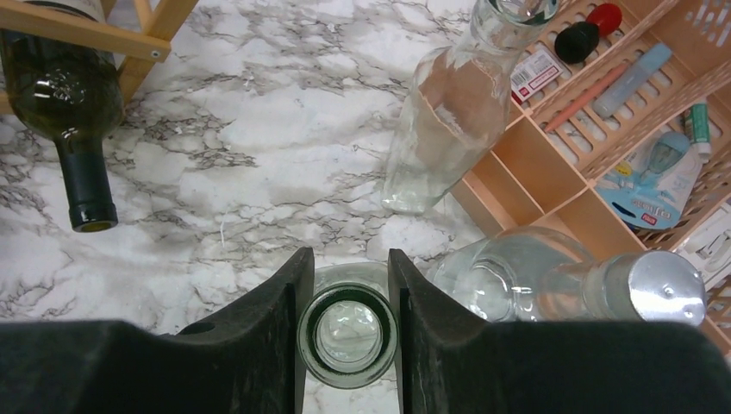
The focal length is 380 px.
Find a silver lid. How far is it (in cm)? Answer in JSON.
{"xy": [656, 291], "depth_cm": 14.1}
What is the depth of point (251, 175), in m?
0.382
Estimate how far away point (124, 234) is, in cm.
36.0
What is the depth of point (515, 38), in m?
0.148
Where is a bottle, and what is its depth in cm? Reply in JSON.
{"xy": [455, 109], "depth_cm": 20.0}
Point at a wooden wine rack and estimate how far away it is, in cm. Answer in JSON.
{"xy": [31, 19], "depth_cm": 24.9}
